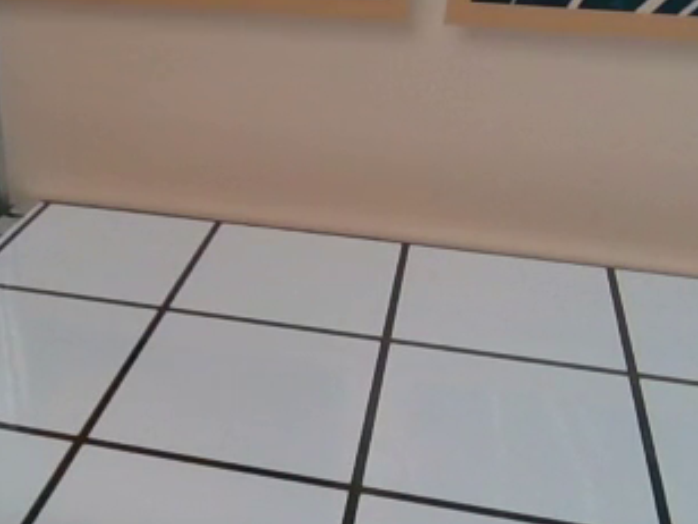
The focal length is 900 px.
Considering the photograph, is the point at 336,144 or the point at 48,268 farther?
the point at 336,144

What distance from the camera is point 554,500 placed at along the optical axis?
12.09 inches

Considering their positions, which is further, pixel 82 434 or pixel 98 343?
pixel 98 343

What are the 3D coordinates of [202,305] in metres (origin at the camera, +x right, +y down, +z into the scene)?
(-0.067, 0.020, 0.407)

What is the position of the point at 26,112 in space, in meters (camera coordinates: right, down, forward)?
(-0.193, -0.090, 0.527)

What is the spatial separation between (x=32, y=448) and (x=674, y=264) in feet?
1.16

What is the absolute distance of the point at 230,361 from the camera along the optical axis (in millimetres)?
366

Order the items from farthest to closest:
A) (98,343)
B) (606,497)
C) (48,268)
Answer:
1. (48,268)
2. (98,343)
3. (606,497)

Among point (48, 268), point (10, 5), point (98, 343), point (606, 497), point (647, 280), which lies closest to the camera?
point (606, 497)

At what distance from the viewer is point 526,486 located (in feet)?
1.02

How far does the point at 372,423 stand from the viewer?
0.34 m

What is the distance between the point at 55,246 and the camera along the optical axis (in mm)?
450

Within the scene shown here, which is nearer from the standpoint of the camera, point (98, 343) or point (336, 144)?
point (98, 343)

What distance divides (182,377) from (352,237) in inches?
6.36

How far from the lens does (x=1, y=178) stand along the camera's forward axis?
0.54 m

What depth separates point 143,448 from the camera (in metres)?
0.31

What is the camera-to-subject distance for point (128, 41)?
0.50 meters

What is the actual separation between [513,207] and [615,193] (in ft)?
0.17

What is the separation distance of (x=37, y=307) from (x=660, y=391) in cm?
26.6

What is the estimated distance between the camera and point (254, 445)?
317mm

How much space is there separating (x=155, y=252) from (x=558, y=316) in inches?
7.72

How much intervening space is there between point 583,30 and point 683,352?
166mm

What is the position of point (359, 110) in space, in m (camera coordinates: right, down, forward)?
(0.004, -0.080, 0.501)
